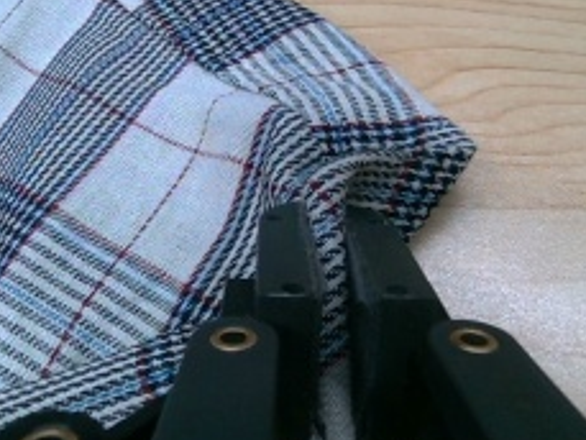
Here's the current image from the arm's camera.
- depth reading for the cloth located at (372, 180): 0.097 metres.
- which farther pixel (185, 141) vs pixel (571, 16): Pixel (571, 16).
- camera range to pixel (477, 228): 0.114 metres.
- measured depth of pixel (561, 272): 0.108 metres.
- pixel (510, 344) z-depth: 0.069 metres.
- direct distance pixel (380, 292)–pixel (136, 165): 0.066 metres.
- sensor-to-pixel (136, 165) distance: 0.117 metres.
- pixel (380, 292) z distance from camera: 0.073 metres.
